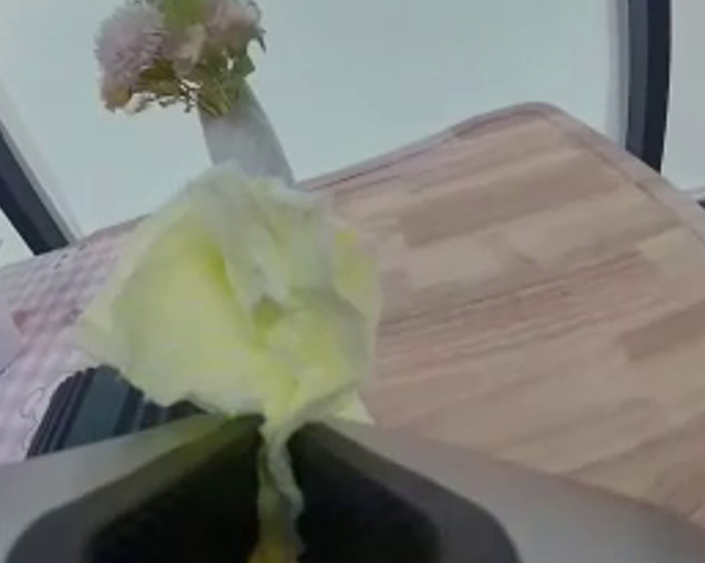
Range to the spot at pixel [215, 81]? Roughly 30.1 cm.
Camera-to-spot at pixel [560, 226] range? Roughly 38.0 cm.
Give me the depth of the spot at pixel [396, 306]. Roughly 36.4 cm.
Range to the spot at pixel [204, 72]? Roughly 28.6 cm.
is the spot at pixel [53, 42] nearer to camera compared to the spot at pixel [9, 372]
Write 1 for yes and 0 for no. 0
Quick one: depth of the spot at pixel [294, 317]? Roughly 9.6 cm.
